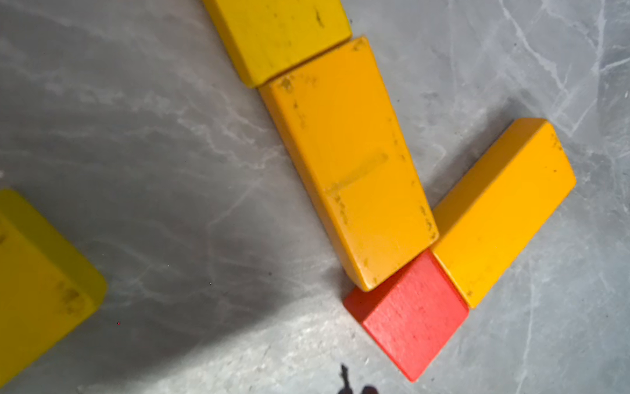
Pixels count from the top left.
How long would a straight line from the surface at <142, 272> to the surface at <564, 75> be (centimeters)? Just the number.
16.1
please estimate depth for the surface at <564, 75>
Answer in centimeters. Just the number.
14.4
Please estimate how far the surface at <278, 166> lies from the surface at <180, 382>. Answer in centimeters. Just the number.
6.3
